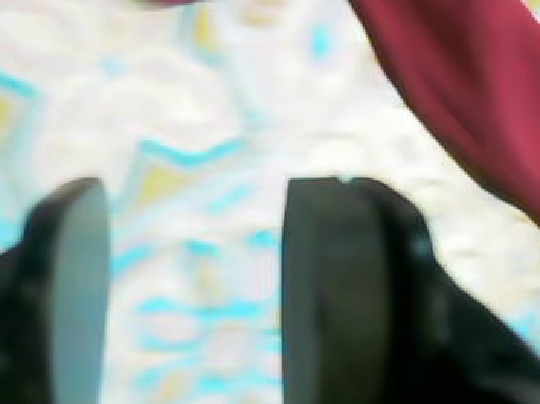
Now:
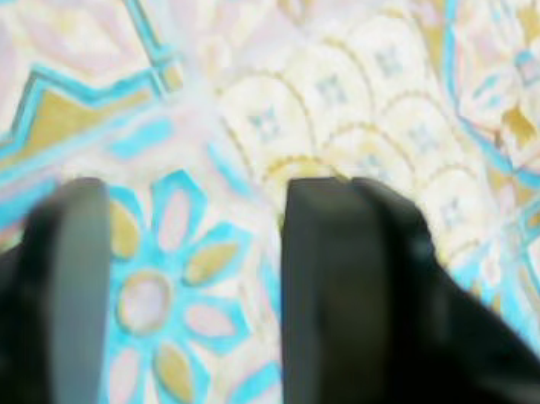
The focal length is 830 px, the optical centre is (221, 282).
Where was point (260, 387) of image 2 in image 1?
out of view
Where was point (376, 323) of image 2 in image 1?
on the gripper
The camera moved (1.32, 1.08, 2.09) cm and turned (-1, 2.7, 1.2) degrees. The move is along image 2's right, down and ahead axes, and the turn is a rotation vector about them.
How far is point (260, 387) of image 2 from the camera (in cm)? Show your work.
Match in image 1: out of view, so can't triangulate
Depth by eye: about 24.3 cm
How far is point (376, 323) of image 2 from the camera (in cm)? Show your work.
Match in image 1: it moves with the camera, so can't triangulate
Depth by eye: about 8.9 cm
